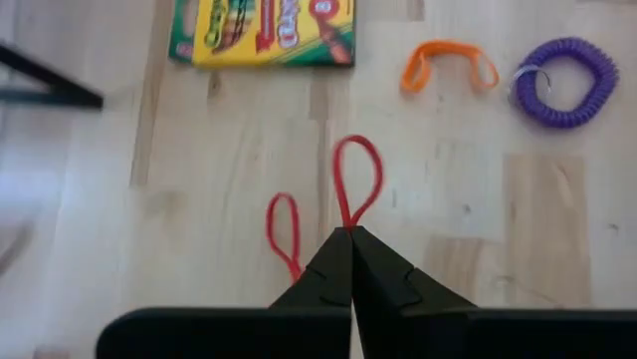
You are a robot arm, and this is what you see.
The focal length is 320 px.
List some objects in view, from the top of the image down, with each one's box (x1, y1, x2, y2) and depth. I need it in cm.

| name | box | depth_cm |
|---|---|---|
| crayon box | [170, 0, 354, 67] | 19.5 |
| purple coiled wristband | [515, 37, 619, 129] | 17.5 |
| orange plastic clip | [401, 40, 500, 93] | 18.9 |

